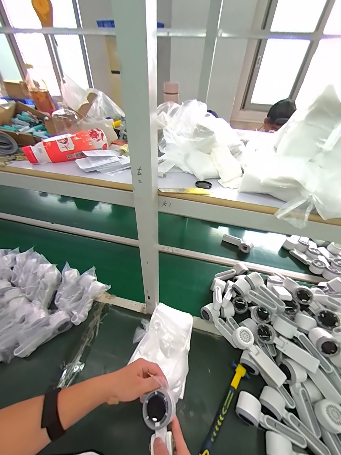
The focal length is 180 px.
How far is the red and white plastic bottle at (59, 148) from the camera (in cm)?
47.0
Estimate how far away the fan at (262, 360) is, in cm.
56.2
